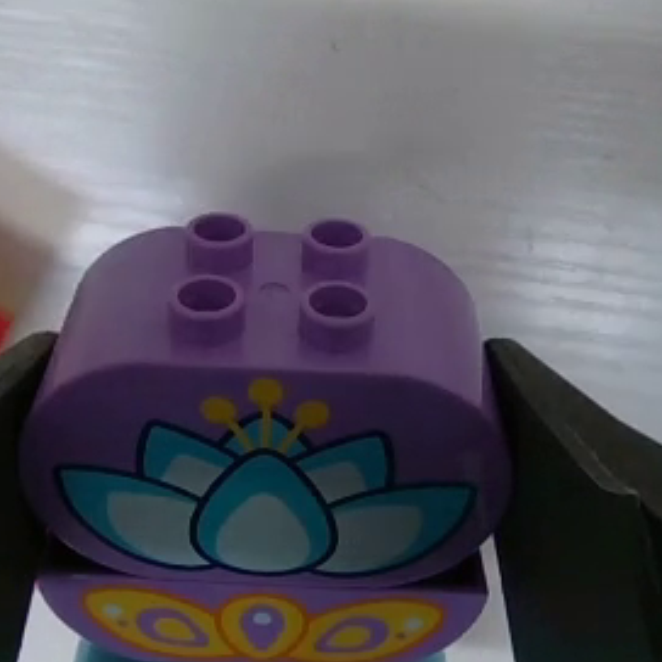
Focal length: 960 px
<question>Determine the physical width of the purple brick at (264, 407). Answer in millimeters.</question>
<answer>approx. 54 millimeters</answer>
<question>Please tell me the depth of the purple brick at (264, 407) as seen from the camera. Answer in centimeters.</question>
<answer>approx. 11 centimeters</answer>
